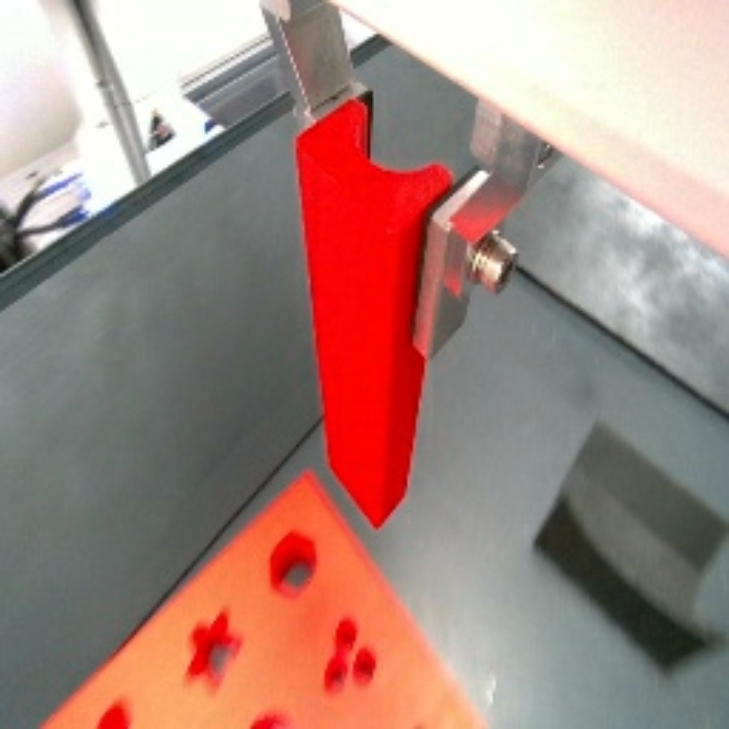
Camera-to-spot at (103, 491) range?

about 34.6 cm

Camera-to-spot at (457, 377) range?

about 48.4 cm

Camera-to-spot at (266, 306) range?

about 41.7 cm

